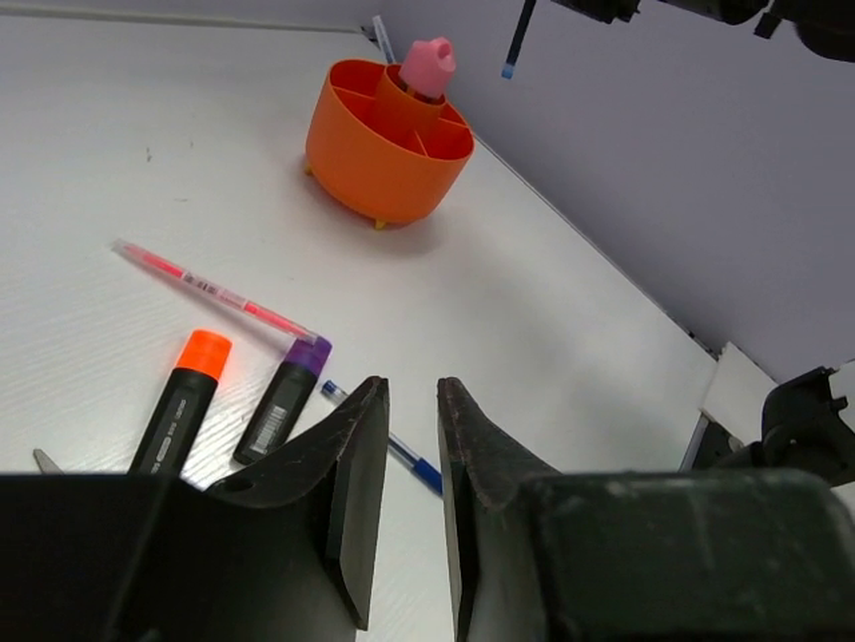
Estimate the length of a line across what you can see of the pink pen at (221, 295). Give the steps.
Real size ≈ 15.4 cm
Edge pixels: (114, 243), (314, 340)
Size in the image = √((314 − 114)² + (340 − 243)²) = 222 px
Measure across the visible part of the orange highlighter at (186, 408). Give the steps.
Real size ≈ 2.6 cm
Edge pixels: (161, 397), (204, 416)
Size in the image = √((204 − 161)² + (416 − 397)²) = 47 px
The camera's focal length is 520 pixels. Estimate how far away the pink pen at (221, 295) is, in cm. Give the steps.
Distance from the camera = focal length × real size ÷ size in the image = 520 × 15.4 ÷ 222 = 36.1 cm
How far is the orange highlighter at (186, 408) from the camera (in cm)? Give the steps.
Distance from the camera = focal length × real size ÷ size in the image = 520 × 2.6 ÷ 47 = 28.8 cm
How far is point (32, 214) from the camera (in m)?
0.342
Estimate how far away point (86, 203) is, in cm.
36.7
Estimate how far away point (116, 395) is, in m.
0.297
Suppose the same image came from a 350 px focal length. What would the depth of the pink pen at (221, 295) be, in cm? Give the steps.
Distance from the camera = focal length × real size ÷ size in the image = 350 × 15.4 ÷ 222 = 24.3 cm
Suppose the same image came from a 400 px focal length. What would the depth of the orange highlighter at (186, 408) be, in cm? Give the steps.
Distance from the camera = focal length × real size ÷ size in the image = 400 × 2.6 ÷ 47 = 22.1 cm
